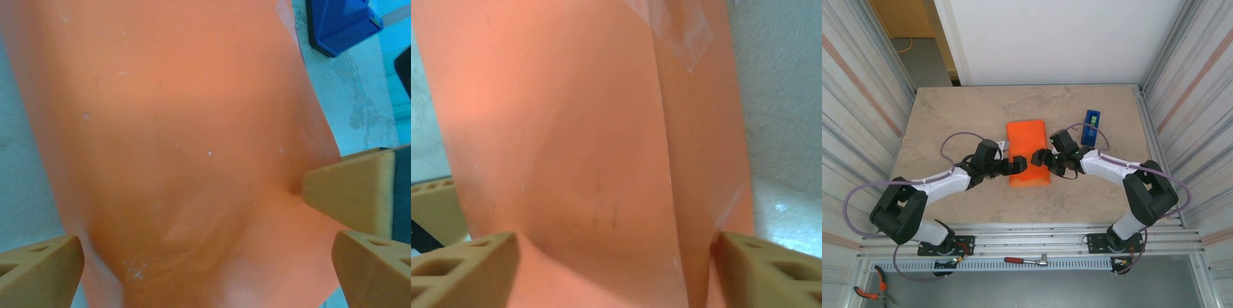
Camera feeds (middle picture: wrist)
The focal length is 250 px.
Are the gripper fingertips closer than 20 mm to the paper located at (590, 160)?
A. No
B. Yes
A
